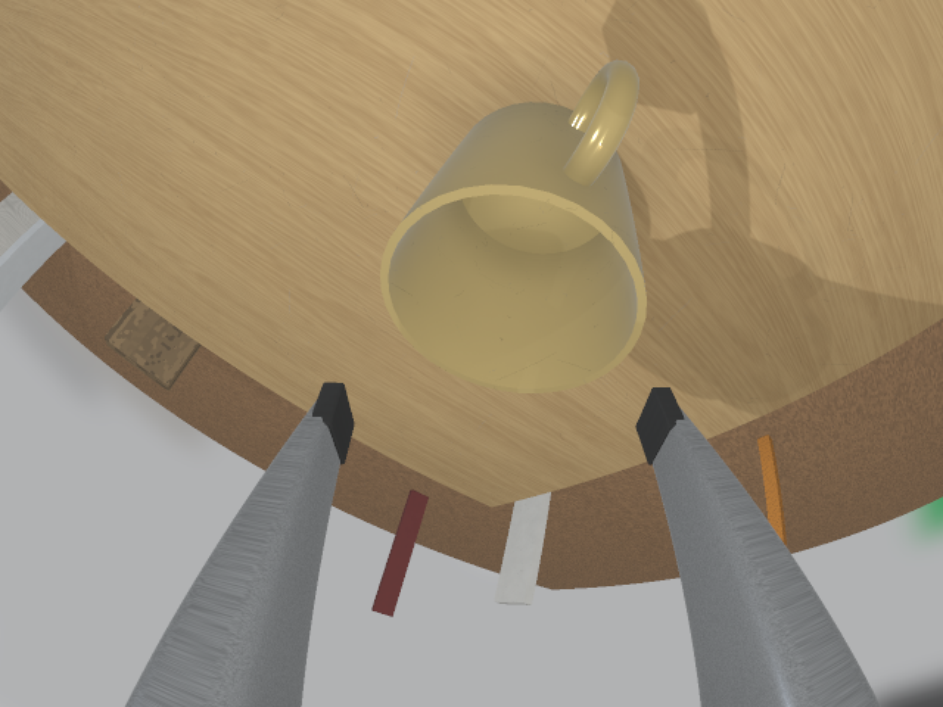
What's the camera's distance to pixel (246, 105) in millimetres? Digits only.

186

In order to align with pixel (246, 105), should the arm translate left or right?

left

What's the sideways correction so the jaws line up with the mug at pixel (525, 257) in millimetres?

right 22

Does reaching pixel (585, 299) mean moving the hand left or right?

right

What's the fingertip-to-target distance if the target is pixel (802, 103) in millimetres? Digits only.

199

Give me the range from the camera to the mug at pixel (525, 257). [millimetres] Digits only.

222

